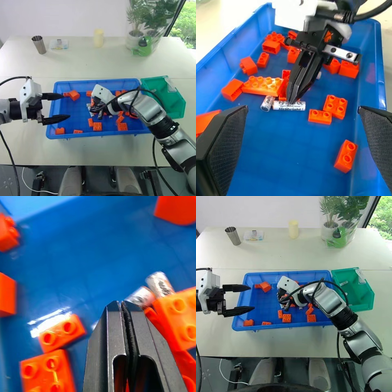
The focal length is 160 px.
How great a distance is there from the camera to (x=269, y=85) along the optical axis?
0.786 feet

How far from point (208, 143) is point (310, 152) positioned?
0.15 metres

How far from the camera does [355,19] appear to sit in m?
0.15

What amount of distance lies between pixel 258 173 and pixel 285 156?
0.04 metres

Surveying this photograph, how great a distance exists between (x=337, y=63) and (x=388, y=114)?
203 mm

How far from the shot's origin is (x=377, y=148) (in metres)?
0.08

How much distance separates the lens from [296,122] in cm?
22.0

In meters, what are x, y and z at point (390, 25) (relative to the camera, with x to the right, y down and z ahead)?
(0.243, -0.184, 0.411)

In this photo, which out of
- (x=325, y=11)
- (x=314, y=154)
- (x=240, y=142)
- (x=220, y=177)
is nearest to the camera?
(x=220, y=177)

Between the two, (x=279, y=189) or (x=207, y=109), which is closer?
(x=279, y=189)

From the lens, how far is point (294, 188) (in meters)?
0.17

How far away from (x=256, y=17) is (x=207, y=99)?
18.0 centimetres

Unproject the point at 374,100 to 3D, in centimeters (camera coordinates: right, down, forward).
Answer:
(8.5, 0.2, 17.0)

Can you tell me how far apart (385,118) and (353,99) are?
0.582ft

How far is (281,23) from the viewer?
0.511ft

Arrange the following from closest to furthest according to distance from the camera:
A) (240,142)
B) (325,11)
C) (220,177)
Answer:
(220,177)
(240,142)
(325,11)

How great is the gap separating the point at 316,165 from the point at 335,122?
0.06 m

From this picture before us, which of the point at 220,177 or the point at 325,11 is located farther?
the point at 325,11

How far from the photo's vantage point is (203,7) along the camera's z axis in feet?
1.56

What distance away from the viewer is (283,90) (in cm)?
23.9

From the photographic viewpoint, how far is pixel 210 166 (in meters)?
0.06

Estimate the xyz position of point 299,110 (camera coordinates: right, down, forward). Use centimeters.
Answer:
(0.7, 1.8, 22.9)

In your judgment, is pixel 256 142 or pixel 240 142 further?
pixel 256 142
